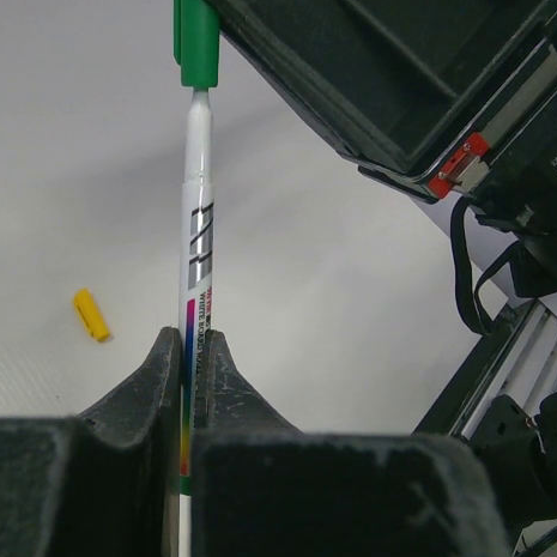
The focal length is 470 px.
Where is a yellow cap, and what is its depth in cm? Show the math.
Pixel: (86, 307)
Endpoints: (77, 291), (104, 341)
Apparent size = sqrt((104 - 77)^2 + (341 - 291)^2) = 57 px
True size ≈ 4.4 cm
Depth = focal length * true size / apparent size = 470 * 4.4 / 57 = 36.3 cm
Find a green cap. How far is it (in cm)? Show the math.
Pixel: (195, 19)
Endpoints: (174, 42), (218, 42)
Apparent size = 218 - 174 = 44 px
True size ≈ 1.2 cm
Depth = focal length * true size / apparent size = 470 * 1.2 / 44 = 12.8 cm
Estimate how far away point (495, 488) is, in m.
0.377
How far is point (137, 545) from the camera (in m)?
0.061
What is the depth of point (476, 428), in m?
0.451
